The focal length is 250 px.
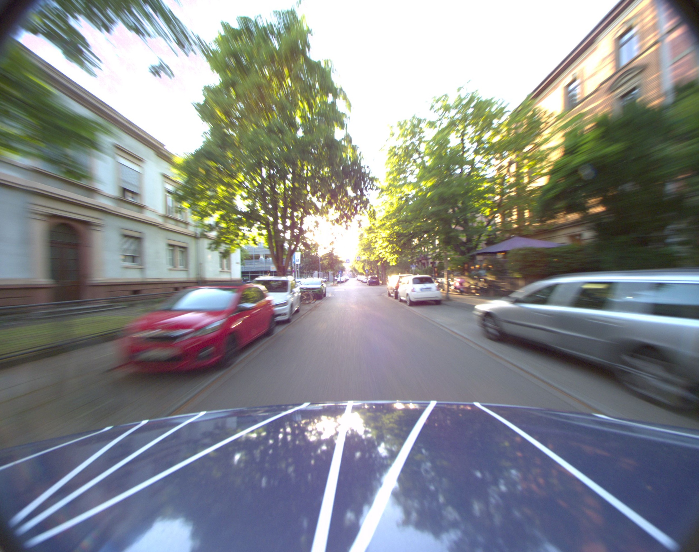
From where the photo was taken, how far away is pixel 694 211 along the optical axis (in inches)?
242

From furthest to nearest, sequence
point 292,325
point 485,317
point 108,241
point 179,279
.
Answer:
point 179,279 → point 108,241 → point 292,325 → point 485,317

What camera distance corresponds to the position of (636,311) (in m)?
2.87

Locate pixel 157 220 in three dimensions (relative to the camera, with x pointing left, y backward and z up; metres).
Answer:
(12.02, -15.22, 3.58)

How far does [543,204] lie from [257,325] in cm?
983

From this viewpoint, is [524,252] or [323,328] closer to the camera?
[323,328]

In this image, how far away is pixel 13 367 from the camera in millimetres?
4363

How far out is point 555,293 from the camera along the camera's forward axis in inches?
158

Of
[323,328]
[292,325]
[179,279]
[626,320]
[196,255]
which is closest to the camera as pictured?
[626,320]

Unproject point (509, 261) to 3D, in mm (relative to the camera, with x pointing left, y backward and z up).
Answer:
(-7896, -12258, 886)

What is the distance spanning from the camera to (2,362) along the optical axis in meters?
4.64

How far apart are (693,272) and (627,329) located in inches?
266

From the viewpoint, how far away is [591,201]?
22.7 feet

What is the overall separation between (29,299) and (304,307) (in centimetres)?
1024

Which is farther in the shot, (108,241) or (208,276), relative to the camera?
(208,276)

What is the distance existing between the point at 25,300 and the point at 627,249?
19787mm

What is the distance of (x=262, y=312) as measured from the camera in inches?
236

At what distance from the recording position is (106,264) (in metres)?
11.7

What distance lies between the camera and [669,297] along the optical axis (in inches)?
106

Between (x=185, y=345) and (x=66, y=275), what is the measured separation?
11658 millimetres

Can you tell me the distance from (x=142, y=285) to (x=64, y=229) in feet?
13.1

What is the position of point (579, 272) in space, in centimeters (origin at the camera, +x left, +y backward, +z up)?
(-1028, -1106, 30)

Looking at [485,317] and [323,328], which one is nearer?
[485,317]
